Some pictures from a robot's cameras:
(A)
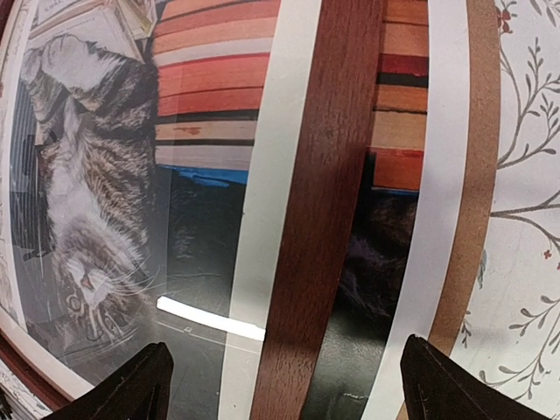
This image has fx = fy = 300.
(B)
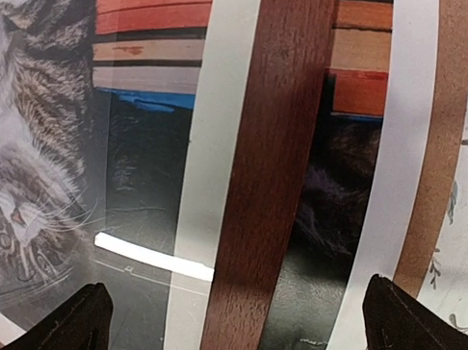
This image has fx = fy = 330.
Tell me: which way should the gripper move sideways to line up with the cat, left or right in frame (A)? left
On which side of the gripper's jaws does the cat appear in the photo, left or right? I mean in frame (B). left
